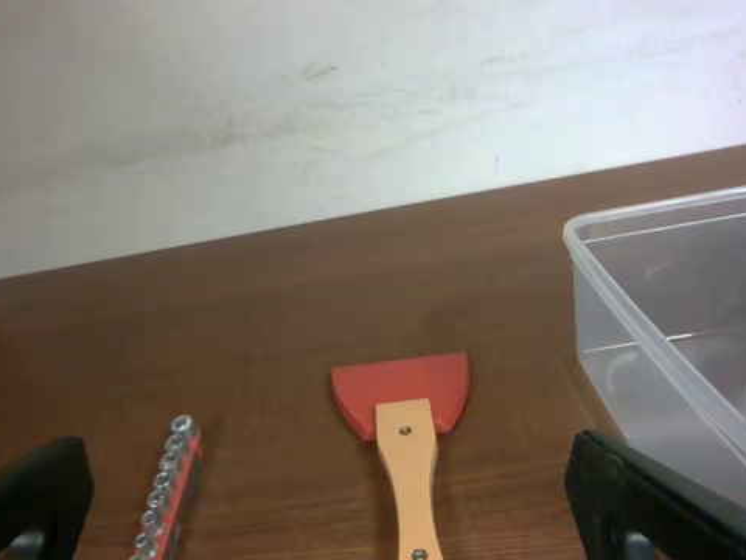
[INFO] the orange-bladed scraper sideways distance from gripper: 4.5 centimetres to the right
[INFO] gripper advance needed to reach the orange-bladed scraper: 19.3 centimetres
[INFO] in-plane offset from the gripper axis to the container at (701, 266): 22.5 centimetres to the right and 5.4 centimetres down
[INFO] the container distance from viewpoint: 30.4 centimetres
